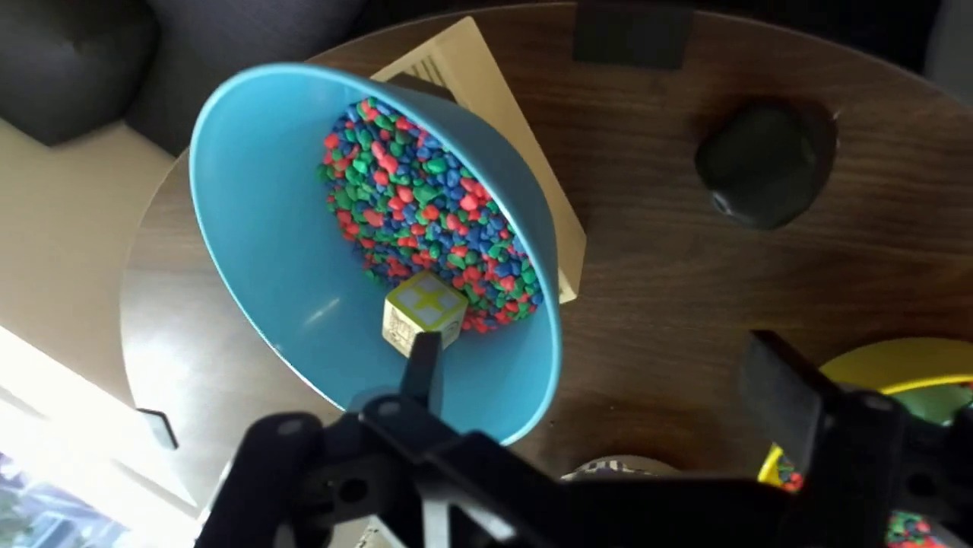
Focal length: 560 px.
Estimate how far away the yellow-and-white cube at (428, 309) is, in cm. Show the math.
Real span ~ 4.0 cm
Opposite edges: (392, 345), (451, 287)
Span in the image = sqrt((451 - 392)**2 + (345 - 287)**2) = 83 px
Depth = focal length * real span / span in the image = 560 * 4.0 / 83 = 27.0 cm
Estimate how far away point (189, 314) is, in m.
0.43
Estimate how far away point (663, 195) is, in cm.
29.5
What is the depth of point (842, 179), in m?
0.27
